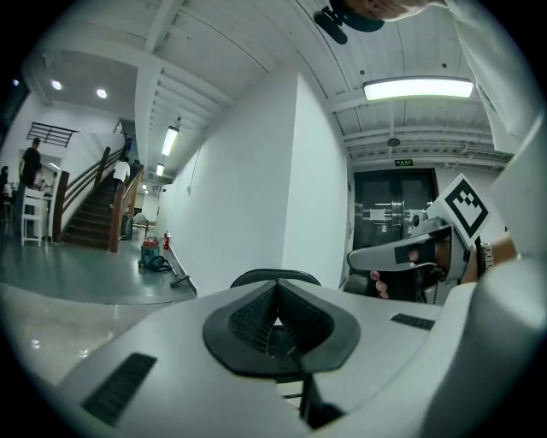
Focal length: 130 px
Q: What distance separates the surface at column 360, row 286 from the camera? Use a full sentence.
A: The estimated depth of the surface at column 360, row 286 from the camera is 7 feet.
Q: Need the closer of the surface at column 179, row 286 and the surface at column 355, row 283 to the camera. Use a full sentence.
A: Measured from the camera, the closer of the surface at column 179, row 286 and the surface at column 355, row 283 is the surface at column 179, row 286.
Q: What distance is there between the surface at column 179, row 286 and the surface at column 355, row 283? Use a full sentence.
A: distance from the surface at column 179, row 286 to the surface at column 355, row 283 is roughly 10 feet
